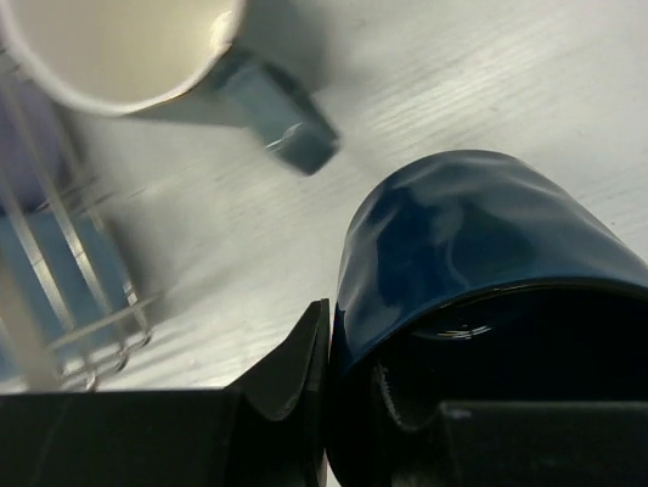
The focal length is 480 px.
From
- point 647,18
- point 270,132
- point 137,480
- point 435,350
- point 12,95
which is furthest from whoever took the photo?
point 12,95

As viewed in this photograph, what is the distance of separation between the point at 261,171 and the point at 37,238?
0.106 metres

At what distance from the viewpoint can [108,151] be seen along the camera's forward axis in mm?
274

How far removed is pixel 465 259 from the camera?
103mm

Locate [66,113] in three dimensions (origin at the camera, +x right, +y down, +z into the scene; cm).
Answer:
(-14.2, -7.1, 27.0)

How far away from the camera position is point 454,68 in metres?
0.220

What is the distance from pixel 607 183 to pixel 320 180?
5.30 inches

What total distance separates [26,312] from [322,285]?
5.14 inches

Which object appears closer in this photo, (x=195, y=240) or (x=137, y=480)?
(x=137, y=480)

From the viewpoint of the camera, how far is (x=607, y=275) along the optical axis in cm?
8.9

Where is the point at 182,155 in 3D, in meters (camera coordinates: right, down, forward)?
(-0.076, -0.047, 0.262)

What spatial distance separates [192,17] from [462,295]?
109mm

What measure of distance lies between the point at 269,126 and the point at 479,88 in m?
0.122

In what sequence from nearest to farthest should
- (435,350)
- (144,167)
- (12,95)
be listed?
(435,350) < (12,95) < (144,167)

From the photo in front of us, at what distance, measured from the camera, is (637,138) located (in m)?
0.204

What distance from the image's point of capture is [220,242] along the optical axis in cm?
26.3

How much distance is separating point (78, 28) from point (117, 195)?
0.136 m

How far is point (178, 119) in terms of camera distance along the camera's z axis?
0.534ft

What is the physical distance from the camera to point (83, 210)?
9.68 inches

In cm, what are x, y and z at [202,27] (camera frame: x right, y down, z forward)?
(-3.4, -6.1, 13.7)

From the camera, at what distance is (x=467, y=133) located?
222 millimetres

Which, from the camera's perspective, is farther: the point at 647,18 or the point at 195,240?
the point at 195,240

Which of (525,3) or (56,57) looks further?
(525,3)
